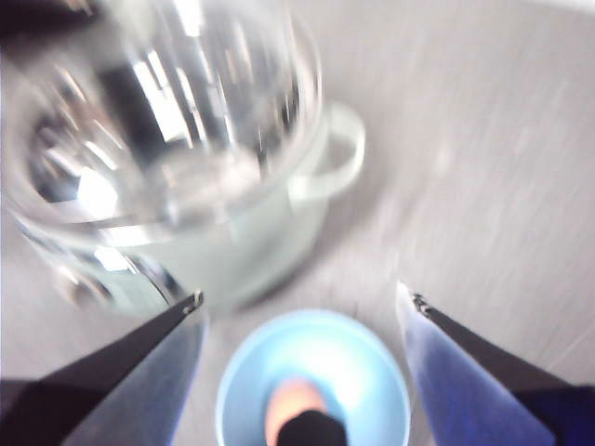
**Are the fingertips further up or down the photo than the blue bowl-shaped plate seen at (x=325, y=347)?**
In the photo, the fingertips appear further up.

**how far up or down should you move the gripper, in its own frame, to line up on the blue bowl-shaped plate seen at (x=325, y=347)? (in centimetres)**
The gripper should go 12.5 cm down.

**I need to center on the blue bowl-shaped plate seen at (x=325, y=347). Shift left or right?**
It's right for the blue bowl-shaped plate.

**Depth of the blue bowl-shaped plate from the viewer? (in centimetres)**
Depth: 30.8 cm.

